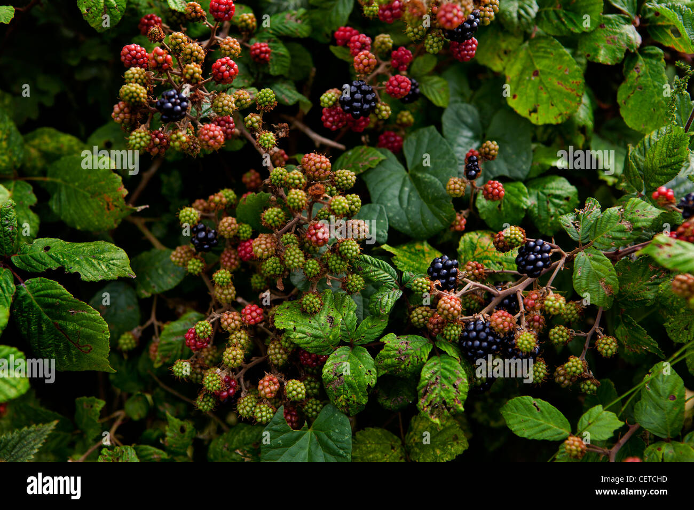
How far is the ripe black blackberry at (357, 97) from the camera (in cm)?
57.4
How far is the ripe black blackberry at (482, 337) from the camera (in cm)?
53.7
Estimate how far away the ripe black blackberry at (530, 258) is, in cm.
54.0
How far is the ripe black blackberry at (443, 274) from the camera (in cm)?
55.1
